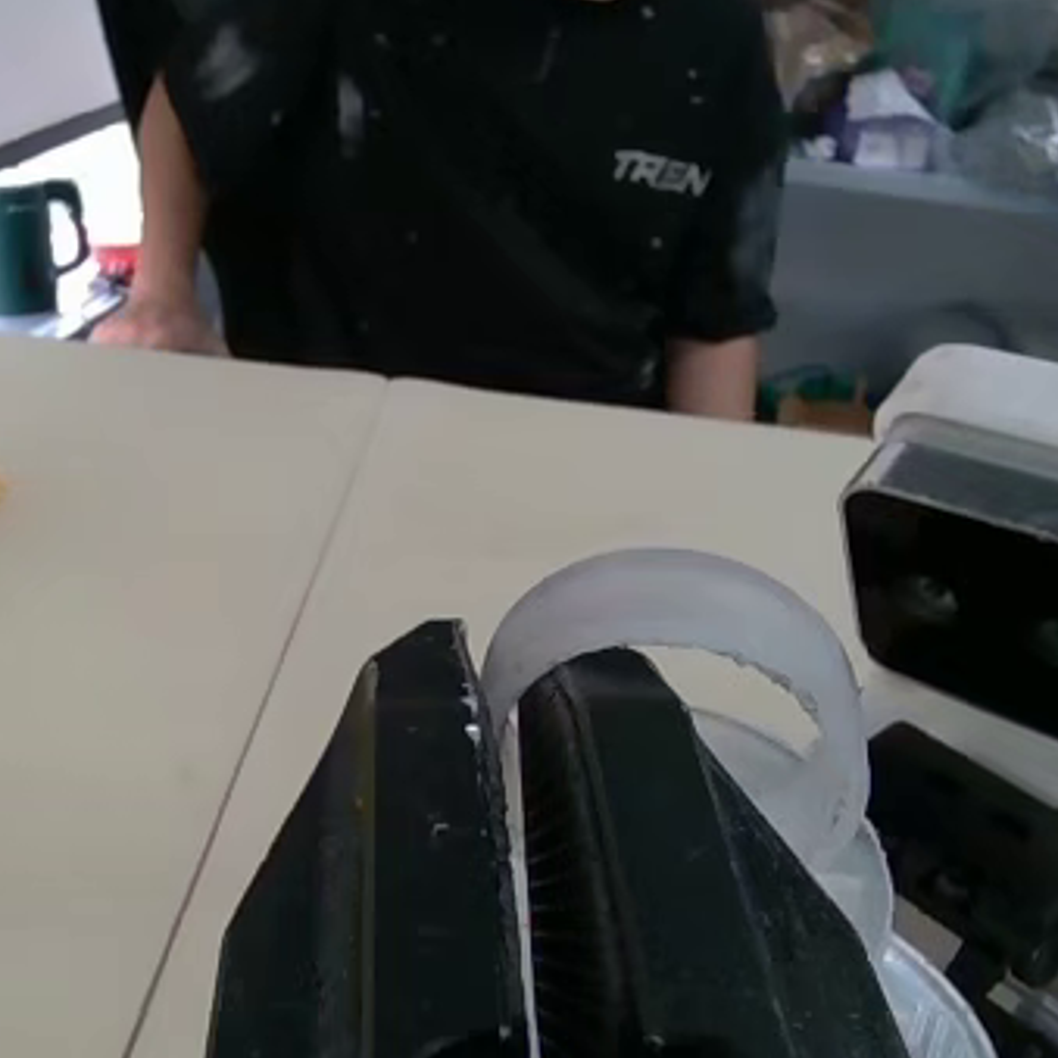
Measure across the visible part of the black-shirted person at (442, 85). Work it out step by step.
Physical size ≈ 50.1 cm
Edges: (170, 52), (783, 128)
Size in pixels = √((783 - 170)² + (128 - 52)²) = 618 px
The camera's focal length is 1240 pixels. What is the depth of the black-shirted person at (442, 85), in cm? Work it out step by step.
Depth = focal length × physical size / size in pixels = 1240 × 50.1 / 618 = 100.5 cm
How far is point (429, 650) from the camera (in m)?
0.085
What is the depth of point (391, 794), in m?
0.071
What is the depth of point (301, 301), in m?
1.064
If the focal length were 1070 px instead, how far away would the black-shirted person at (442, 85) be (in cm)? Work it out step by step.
Depth = focal length × physical size / size in pixels = 1070 × 50.1 / 618 = 86.7 cm
